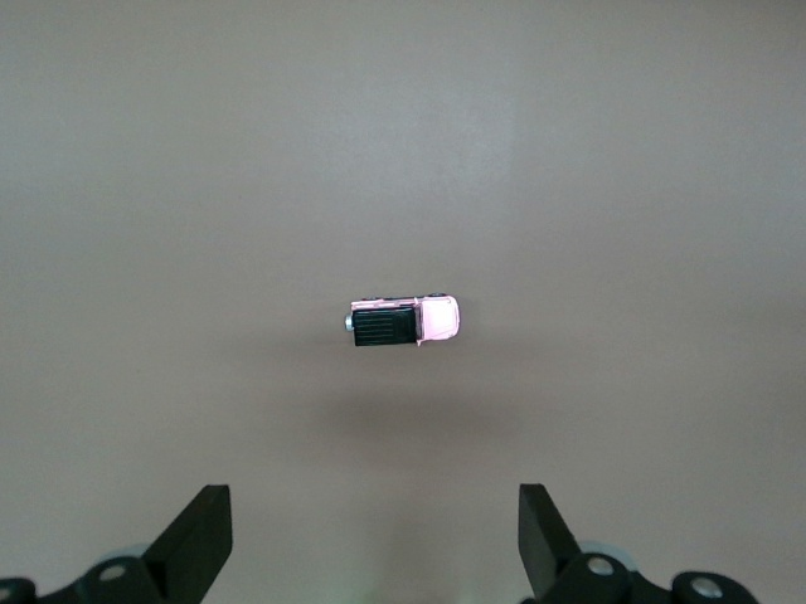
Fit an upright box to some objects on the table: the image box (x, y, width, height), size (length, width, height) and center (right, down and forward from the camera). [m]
1. pink toy car: [345, 293, 115, 53], [0.125, 0.052, 0.045], [0.001, 0.019, 0.570] m

